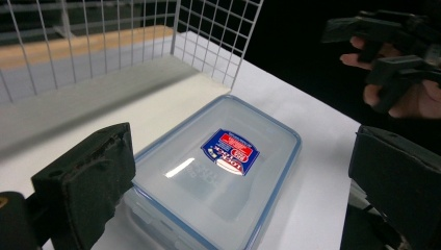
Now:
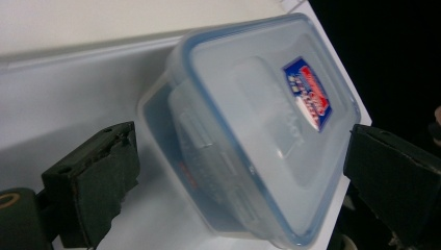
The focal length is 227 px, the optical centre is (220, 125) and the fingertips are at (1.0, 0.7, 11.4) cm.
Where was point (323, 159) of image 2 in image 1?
[252, 193]
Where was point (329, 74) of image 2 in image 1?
[255, 125]
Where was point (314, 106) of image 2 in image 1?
[236, 159]
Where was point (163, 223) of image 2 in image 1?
out of view
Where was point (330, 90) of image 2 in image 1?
[255, 137]
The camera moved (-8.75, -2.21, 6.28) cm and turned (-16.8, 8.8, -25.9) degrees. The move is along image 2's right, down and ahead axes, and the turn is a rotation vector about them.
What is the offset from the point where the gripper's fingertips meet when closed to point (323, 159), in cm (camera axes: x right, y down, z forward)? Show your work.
In image 1: (252, 193)
Lens distortion: small
With the camera's turn undone = (252, 193) rotated by (16.8, -8.8, 25.9) degrees = (200, 126)
Disparity in x = 200 - 323 = -123 px
Pixels from centre = 200 - 220 = -20 px
Depth = (focal length × move right - pixels from centre × move ahead) / disparity = (227 × (-8.75) - (-20) × 6.28) / (-123) = (-1986.25 - (-125.6)) / (-123) = -1860.65 / (-123) = 15.1 cm
Right of the camera = (x - centre x) × depth / focal length = (323 - 220) × 15.1 / 227 = 6.9 cm
Down from the camera = (y - centre y) × depth / focal length = (159 - 125) × 15.1 / 227 = 2.3 cm
Offset = (right, down, depth) - fingertips = (6.9, 2.3, 15.1) - (1.0, 0.7, 11.4) = (5.9, 1.6, 3.7) cm
Between the fingers? no
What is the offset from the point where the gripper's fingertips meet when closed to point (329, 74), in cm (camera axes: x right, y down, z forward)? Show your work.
In image 1: (255, 125)
Lens distortion: small
With the camera's turn undone = (255, 125) rotated by (16.8, -8.8, 25.9) degrees = (233, 67)
Disparity in x = 233 - 329 = -96 px
Pixels from centre = 233 - 220 = 13 px
Depth = (focal length × move right - pixels from centre × move ahead) / disparity = (227 × (-8.75) - 13 × 6.28) / (-96) = (-1986.25 - 81.64) / (-96) = -2067.89 / (-96) = 21.5 cm
Right of the camera = (x - centre x) × depth / focal length = (329 - 220) × 21.5 / 227 = 10.3 cm
Down from the camera = (y - centre y) × depth / focal length = (74 - 125) × 21.5 / 227 = -4.8 cm
Offset = (right, down, depth) - fingertips = (10.3, -4.8, 21.5) - (1.0, 0.7, 11.4) = (9.3, -5.5, 10.1) cm
Between the fingers? no
